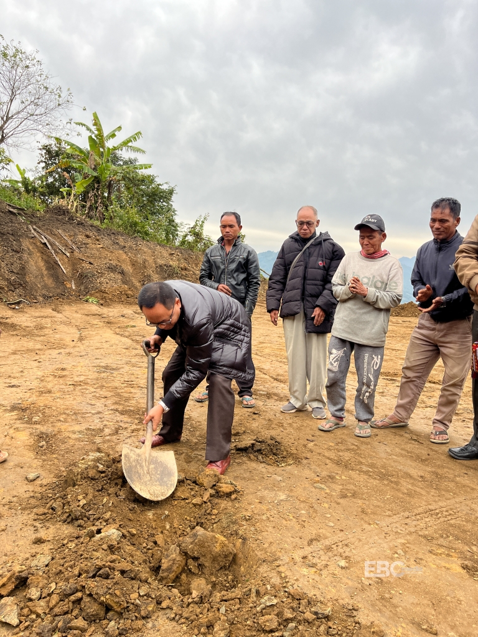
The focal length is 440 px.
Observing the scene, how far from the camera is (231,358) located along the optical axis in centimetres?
307

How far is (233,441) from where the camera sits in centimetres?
357

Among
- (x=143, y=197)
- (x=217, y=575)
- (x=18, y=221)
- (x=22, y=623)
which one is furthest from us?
(x=143, y=197)

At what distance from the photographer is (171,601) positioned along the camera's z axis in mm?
1924

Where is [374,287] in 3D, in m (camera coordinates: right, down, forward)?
(1.17, -0.27, 3.77)

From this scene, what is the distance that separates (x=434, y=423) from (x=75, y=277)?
36.6 feet

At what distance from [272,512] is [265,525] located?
144 mm

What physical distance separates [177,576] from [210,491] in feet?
1.98

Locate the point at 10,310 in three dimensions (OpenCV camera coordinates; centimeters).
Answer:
(-518, -18, 990)

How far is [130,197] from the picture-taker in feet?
72.2

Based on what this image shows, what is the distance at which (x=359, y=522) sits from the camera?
2543mm

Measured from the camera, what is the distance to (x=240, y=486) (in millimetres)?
2869

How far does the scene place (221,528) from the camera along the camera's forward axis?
2408 mm

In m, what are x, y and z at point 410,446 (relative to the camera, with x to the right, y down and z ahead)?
(1.46, 1.09, 3.71)

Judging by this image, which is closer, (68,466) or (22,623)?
(22,623)

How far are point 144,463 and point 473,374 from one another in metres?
2.51

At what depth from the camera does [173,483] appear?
8.73 ft

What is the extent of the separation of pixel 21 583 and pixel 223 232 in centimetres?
339

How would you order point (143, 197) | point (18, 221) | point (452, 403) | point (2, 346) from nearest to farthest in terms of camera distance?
point (452, 403) → point (2, 346) → point (18, 221) → point (143, 197)

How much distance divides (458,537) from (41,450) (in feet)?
9.23

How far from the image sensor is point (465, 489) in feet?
9.84

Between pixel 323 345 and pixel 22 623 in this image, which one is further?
pixel 323 345

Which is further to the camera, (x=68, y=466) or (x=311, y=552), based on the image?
(x=68, y=466)
